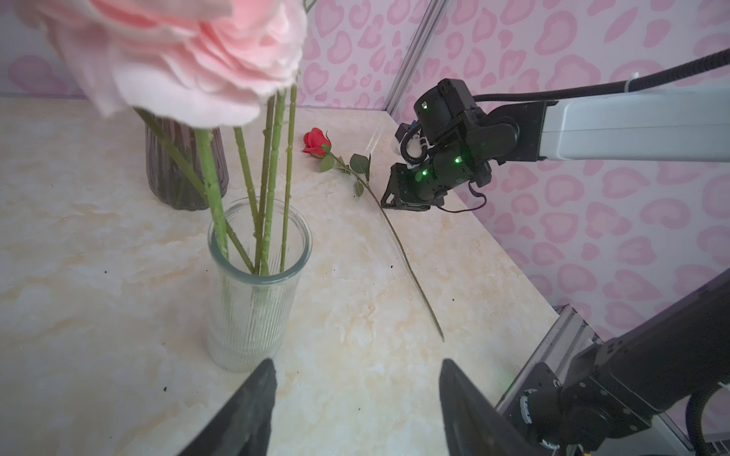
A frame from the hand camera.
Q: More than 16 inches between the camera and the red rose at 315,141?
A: yes
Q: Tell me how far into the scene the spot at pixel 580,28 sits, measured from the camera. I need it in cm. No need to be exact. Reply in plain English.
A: The z-distance from the camera to the spot at pixel 580,28 is 50 centimetres.
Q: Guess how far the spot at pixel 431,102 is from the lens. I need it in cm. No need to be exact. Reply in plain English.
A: The depth of the spot at pixel 431,102 is 35 centimetres.
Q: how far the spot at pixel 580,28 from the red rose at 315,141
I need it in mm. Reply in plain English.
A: The 3D distance between the spot at pixel 580,28 and the red rose at 315,141 comes to 561 millimetres.
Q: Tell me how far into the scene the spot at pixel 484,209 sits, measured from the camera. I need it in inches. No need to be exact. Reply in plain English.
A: The spot at pixel 484,209 lies at roughly 28 inches from the camera.
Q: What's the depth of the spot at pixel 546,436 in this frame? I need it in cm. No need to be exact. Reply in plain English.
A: In this image, the depth of the spot at pixel 546,436 is roughly 35 centimetres.
